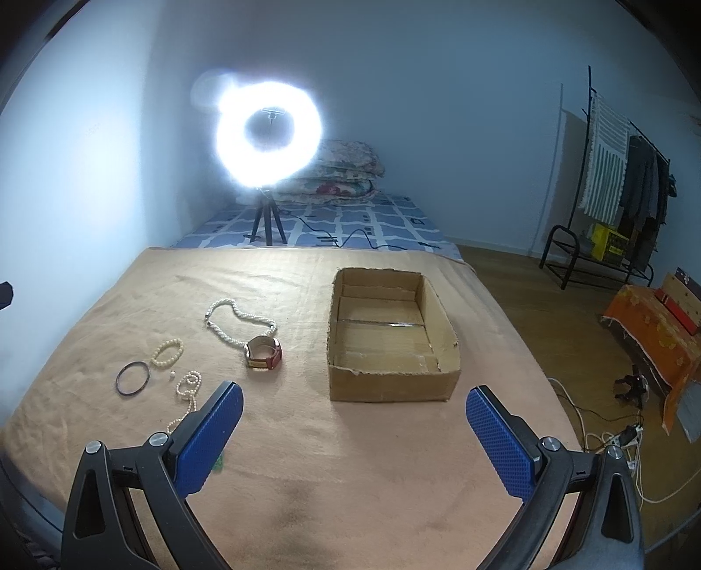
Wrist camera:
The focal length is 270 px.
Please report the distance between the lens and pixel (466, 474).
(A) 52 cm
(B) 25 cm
B

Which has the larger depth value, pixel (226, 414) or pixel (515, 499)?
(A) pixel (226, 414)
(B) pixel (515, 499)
B

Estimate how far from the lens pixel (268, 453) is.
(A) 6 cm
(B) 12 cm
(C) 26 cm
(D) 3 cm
C

